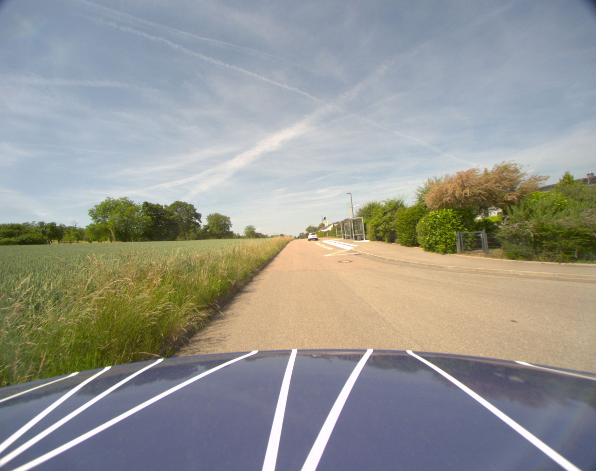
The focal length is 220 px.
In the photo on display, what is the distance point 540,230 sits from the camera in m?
8.73

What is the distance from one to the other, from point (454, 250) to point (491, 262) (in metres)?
1.87

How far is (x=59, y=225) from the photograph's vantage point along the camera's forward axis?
255 ft

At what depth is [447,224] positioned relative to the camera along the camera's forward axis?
37.6 feet

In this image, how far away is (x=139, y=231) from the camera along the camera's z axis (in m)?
60.9

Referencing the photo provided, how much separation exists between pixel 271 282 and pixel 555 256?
10.8m

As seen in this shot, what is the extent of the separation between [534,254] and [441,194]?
436 centimetres

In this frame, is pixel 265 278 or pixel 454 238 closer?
pixel 265 278

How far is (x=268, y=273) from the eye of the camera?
10.2 m

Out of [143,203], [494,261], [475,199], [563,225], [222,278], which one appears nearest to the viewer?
[222,278]

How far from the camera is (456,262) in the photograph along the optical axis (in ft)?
33.7

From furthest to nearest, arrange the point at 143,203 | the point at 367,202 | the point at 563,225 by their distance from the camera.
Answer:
the point at 143,203 → the point at 367,202 → the point at 563,225

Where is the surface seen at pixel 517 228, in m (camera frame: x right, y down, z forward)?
(8.68, -0.25, 8.99)

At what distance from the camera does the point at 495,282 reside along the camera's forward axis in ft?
23.5

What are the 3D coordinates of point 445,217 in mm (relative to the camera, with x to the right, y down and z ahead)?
(7501, -912, 11505)

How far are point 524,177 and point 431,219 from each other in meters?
4.39

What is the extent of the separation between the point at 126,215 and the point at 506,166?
7646cm

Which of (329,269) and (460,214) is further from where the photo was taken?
(460,214)

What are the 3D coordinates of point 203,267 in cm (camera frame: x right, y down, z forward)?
(-257, 88, 597)

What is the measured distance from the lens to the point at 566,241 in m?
8.37

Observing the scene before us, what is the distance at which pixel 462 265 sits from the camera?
31.8 ft

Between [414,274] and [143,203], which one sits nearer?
[414,274]

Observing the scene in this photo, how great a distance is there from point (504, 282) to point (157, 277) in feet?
32.3
